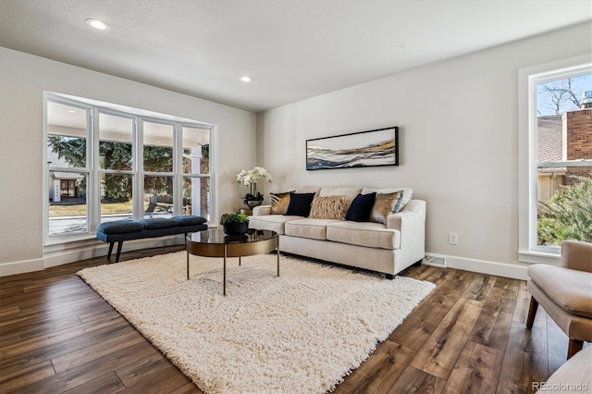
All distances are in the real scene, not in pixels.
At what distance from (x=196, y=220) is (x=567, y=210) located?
4426mm

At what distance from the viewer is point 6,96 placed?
3.03 meters

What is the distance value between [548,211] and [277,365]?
3.07m

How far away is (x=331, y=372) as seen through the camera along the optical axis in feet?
4.53

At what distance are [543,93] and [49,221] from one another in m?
5.84

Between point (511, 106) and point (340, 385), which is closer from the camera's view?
point (340, 385)

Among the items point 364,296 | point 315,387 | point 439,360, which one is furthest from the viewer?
point 364,296

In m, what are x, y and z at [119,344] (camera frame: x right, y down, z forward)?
(-1.07, 0.90, 1.67)

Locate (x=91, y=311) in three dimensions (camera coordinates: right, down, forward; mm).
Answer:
(-1587, 885, 2127)

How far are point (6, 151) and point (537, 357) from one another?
499 cm

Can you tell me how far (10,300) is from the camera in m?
2.32

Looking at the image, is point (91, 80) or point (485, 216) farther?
point (91, 80)

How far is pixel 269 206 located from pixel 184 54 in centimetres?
240

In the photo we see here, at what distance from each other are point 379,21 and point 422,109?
1360 mm

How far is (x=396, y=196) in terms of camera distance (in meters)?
3.24

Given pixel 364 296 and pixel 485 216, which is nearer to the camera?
pixel 364 296

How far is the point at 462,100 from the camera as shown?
3176 millimetres

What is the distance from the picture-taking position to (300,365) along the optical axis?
1.43 m

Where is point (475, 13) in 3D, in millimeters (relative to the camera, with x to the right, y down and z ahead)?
(1558, -1590, 2377)

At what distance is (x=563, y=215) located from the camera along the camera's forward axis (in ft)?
8.92

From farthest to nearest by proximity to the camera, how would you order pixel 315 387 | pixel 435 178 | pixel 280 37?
pixel 435 178
pixel 280 37
pixel 315 387

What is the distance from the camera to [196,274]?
9.58 feet

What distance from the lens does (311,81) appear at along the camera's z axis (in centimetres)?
394
